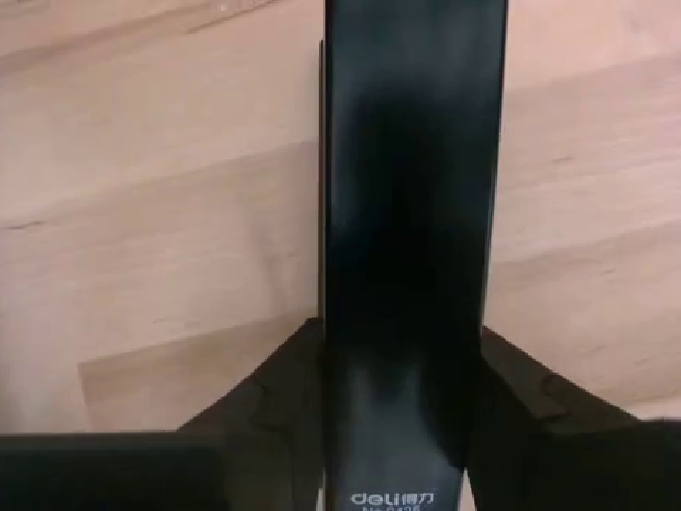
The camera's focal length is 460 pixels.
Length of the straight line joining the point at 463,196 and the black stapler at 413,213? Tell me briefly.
~0.8 cm
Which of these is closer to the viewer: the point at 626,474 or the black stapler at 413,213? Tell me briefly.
Closer: the point at 626,474
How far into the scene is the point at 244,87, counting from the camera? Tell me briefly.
Approximately 13.4 cm.
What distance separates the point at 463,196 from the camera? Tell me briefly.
Estimated at 7.3 cm.
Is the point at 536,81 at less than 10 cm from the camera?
no
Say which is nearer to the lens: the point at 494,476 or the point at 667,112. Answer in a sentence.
It's the point at 494,476.
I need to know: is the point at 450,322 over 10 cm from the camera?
no
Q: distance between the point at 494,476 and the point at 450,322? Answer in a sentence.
I'd say 2.5 cm.
